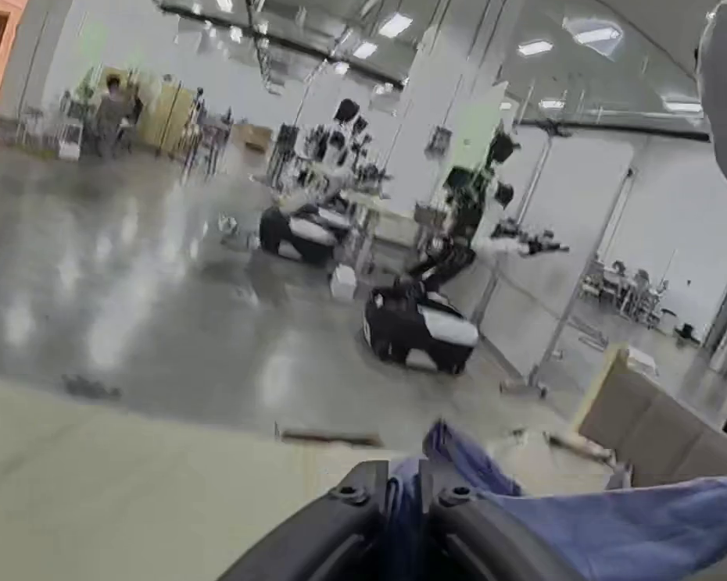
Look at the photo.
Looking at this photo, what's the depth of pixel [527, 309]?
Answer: About 10.0ft.
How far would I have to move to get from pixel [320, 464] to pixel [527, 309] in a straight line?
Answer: About 8.3ft.
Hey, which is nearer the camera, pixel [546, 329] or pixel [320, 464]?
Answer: Pixel [320, 464].
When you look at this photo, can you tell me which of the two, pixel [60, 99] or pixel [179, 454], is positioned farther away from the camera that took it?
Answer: Pixel [60, 99].
